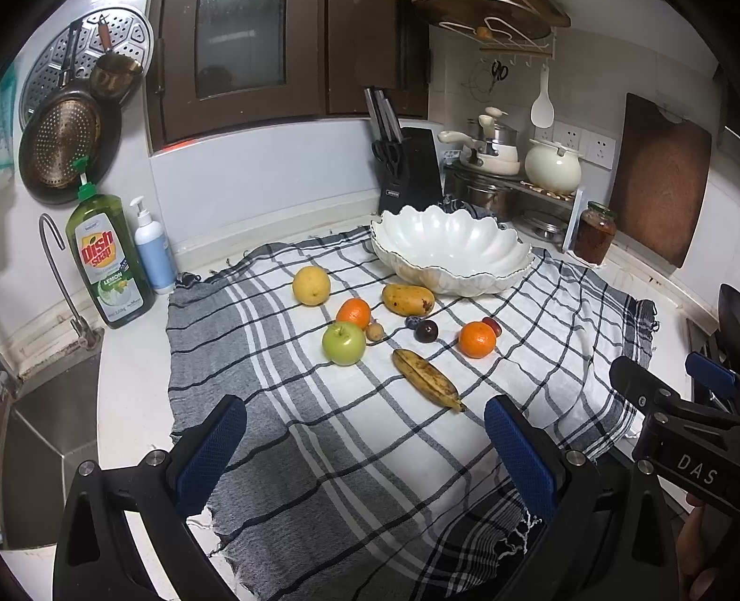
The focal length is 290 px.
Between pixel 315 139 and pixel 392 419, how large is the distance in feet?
1.880

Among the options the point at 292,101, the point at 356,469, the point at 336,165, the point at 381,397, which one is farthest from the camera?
the point at 336,165

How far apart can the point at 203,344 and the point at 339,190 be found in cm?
48.6

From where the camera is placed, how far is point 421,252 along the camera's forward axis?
21.56 inches

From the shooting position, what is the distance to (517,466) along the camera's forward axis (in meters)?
0.070

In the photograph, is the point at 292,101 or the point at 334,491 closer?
the point at 334,491

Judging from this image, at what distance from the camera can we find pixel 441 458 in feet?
0.764

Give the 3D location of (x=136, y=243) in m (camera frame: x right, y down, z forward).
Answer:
(-0.402, -0.104, 0.375)

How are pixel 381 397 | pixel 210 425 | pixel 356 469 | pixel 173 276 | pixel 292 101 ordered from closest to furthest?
pixel 210 425, pixel 356 469, pixel 381 397, pixel 173 276, pixel 292 101

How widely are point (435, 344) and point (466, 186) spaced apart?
1.799 feet

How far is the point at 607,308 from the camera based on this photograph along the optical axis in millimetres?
417

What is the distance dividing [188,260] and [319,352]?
14.82 inches

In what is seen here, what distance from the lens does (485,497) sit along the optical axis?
19.8cm

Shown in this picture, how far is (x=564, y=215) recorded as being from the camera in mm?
698

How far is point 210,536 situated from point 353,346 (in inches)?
9.58

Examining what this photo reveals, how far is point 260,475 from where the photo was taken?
0.211 metres

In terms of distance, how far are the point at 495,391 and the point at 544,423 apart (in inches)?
2.80

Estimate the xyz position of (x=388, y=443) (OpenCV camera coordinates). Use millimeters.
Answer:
(17, 133, 247)

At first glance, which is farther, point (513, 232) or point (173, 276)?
point (513, 232)

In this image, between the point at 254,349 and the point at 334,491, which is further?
the point at 254,349

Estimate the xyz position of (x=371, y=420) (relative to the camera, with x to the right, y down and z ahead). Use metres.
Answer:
(0.002, 0.118, 0.268)

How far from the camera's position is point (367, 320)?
355mm

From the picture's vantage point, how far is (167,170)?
0.401 meters
